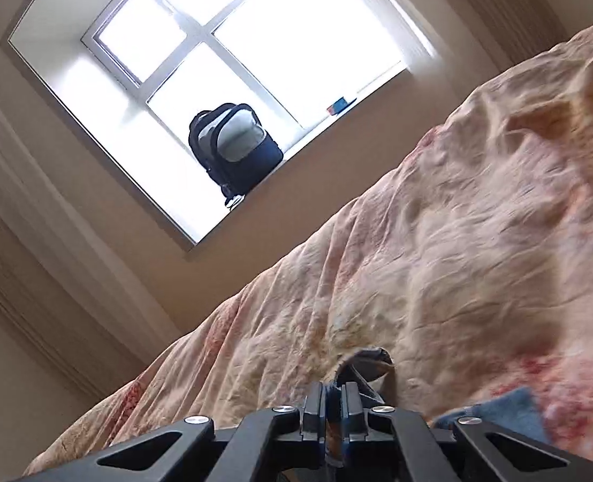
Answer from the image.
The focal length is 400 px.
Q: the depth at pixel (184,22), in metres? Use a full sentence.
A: Looking through the camera, pixel (184,22) is about 2.167 m away.
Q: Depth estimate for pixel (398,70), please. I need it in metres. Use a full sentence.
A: Relative to the camera, pixel (398,70) sits at a depth of 1.489 m.
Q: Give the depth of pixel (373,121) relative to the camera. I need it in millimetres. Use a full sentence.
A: Pixel (373,121) appears at a camera distance of 1538 mm.
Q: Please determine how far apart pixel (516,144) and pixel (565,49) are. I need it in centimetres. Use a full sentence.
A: The straight-line distance between pixel (516,144) and pixel (565,49) is 21.1 cm.
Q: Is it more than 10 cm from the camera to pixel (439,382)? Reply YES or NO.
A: YES.
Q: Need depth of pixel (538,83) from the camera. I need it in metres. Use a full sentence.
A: In camera coordinates, pixel (538,83) has a depth of 0.353 m.
